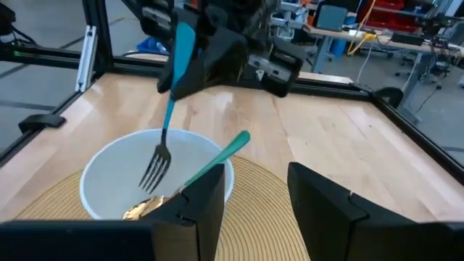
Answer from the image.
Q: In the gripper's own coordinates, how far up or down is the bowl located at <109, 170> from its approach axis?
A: Down 7.8 cm.
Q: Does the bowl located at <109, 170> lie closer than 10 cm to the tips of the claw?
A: Nope.
